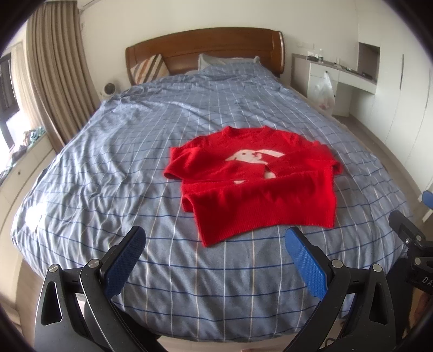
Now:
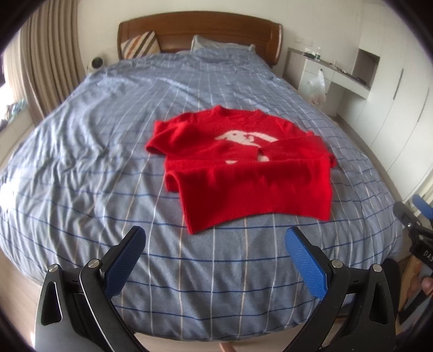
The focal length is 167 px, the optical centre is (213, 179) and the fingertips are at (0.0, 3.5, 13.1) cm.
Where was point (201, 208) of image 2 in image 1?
[214, 224]
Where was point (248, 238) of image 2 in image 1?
[254, 248]
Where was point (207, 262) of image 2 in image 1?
[219, 270]
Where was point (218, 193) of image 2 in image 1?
[228, 211]
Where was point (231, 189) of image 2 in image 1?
[240, 206]
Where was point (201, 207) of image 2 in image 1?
[213, 223]
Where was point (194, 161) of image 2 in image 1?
[207, 183]
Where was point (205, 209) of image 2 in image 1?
[217, 225]
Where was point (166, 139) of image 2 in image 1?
[181, 165]
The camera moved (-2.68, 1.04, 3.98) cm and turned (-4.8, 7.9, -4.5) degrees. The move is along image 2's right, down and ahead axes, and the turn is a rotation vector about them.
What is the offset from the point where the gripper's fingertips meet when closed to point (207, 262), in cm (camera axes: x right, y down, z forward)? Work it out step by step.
Match in image 1: (219, 270)
Lens distortion: significant, but it mostly cancels in the depth
Corrected for the turn = (219, 270) rotated by (4.8, -7.9, 4.5) degrees = (190, 252)
Shift in x = 190 - 207 = -17 px
Pixels from centre = 190 - 213 = -23 px
Depth = (focal length * move right - pixels from centre * move ahead) / shift = (167 * (-2.68) - (-23) * 3.98) / (-17) = (-447.56 - (-91.54)) / (-17) = -356.02 / (-17) = 20.9 cm
Right of the camera: about -0.8 cm
Down from the camera: about 11.4 cm
From the fingertips = (right, down, depth) - fingertips = (-0.8, 11.4, 20.9) - (0.0, 3.5, 13.1) = (-0.8, 7.9, 7.8) cm
Between the fingers? no
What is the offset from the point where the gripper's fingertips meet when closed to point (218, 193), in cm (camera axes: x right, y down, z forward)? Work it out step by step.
Match in image 1: (228, 211)
Lens distortion: small
Corrected for the turn = (228, 211) rotated by (4.8, -7.9, 4.5) degrees = (203, 197)
Shift in x = 203 - 218 = -15 px
Pixels from centre = 203 - 213 = -10 px
Depth = (focal length * move right - pixels from centre * move ahead) / shift = (167 * (-2.68) - (-10) * 3.98) / (-15) = (-447.56 - (-39.8)) / (-15) = -407.76 / (-15) = 27.2 cm
Right of the camera = (x - centre x) * depth / focal length = (218 - 213) * 27.2 / 167 = 0.8 cm
Down from the camera = (y - centre y) * depth / focal length = (193 - 179) * 27.2 / 167 = 2.3 cm
From the fingertips = (right, down, depth) - fingertips = (0.8, 2.3, 27.2) - (0.0, 3.5, 13.1) = (0.8, -1.2, 14.1) cm
Between the fingers? no
